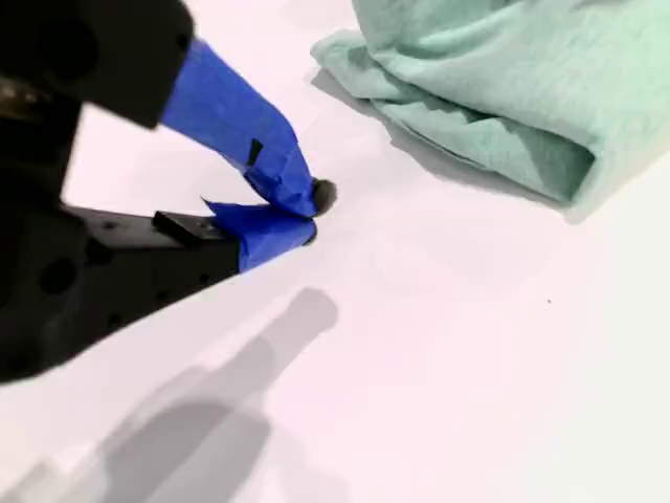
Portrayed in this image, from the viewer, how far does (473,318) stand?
136 mm

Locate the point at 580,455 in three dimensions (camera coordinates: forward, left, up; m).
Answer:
(0.104, -0.050, -0.053)

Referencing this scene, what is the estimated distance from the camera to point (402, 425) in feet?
0.396

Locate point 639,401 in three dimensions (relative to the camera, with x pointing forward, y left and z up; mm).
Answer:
(108, -66, -41)

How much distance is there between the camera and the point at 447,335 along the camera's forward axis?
0.135m

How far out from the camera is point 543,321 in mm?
129

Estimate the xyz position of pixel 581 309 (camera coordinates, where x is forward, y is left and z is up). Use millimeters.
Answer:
(128, -63, -21)

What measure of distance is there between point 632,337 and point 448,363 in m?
0.047

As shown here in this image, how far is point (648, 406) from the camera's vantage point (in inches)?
4.21

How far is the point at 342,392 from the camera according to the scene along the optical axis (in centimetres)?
13.3

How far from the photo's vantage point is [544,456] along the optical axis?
0.106 meters

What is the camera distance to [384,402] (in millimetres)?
127

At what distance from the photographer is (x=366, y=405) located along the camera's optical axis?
128 millimetres
